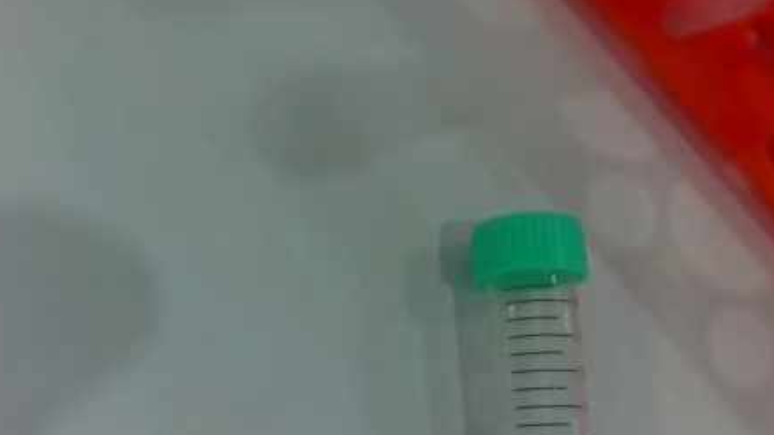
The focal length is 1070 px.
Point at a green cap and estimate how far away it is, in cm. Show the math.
Pixel: (522, 249)
Endpoints: (470, 254), (585, 246)
Size in the image = √((585 - 470)² + (254 - 246)²) = 115 px
True size ≈ 2.0 cm
Distance from the camera = focal length · true size / size in the image = 1070 · 2.0 / 115 = 18.6 cm
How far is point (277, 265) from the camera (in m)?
0.188
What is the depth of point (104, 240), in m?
0.179
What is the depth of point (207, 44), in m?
0.197
